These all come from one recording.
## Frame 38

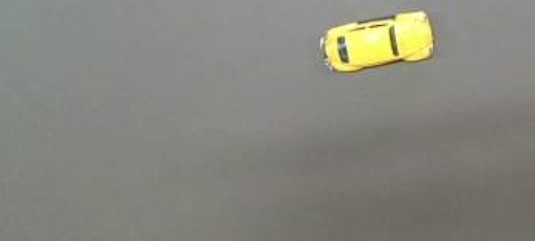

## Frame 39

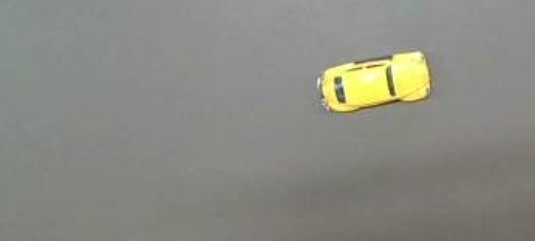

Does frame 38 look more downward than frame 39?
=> Yes.
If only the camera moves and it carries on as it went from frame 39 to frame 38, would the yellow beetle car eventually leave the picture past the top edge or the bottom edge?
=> The top edge.
